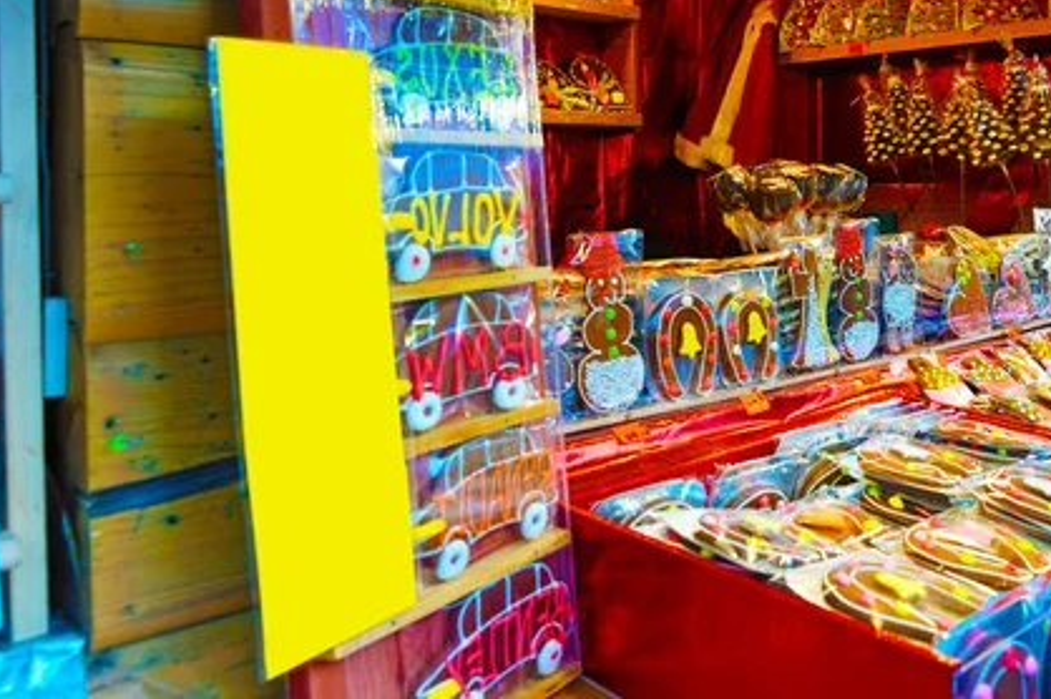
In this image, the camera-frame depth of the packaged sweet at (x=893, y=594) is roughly 1.187 metres.
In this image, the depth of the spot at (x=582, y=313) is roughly 1.531 metres.
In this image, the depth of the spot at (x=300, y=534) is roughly 1.067 metres.
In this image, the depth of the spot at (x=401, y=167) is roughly 1.194 metres.
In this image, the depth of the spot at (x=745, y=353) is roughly 1.711 metres.
